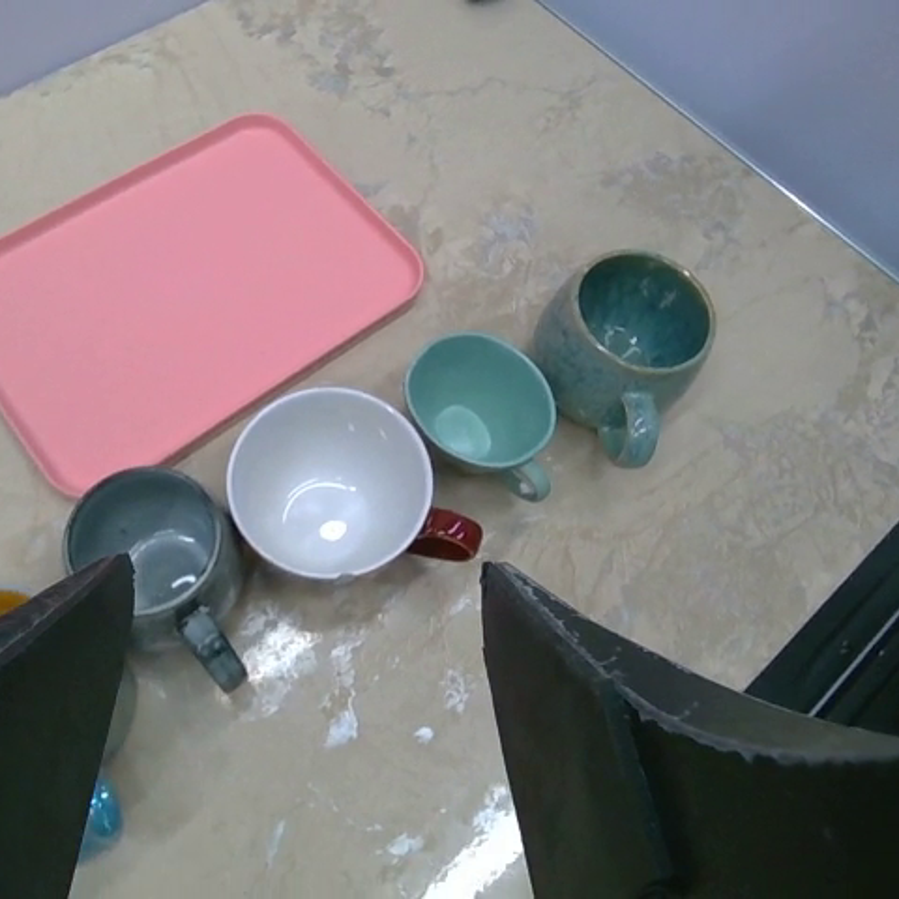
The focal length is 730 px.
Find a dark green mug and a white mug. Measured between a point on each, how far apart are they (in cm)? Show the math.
Dark green mug: at (628, 328), depth ≈ 50.5 cm
White mug: at (330, 484), depth ≈ 46.7 cm
Gap in the image plane ≈ 23.2 cm
Depth gap = 50.5 − 46.7 = 3.8 cm
Straight-line distance = √(gap in the image plane² + depth gap²) = √(23.2² + 3.8²) = 23.5 cm
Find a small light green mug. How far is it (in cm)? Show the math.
Position in the image: (482, 397)
Edge pixels: (409, 370), (551, 438)
Size in pixels = √((551 − 409)² + (438 − 370)²) = 157 px
True size ≈ 9.6 cm
Depth = focal length × true size / size in pixels = 730 × 9.6 / 157 = 44.6 cm
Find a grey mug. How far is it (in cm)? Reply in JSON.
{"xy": [150, 544], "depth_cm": 44.6}
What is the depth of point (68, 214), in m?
0.547
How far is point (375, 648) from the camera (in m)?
0.441
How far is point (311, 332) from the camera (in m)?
0.524
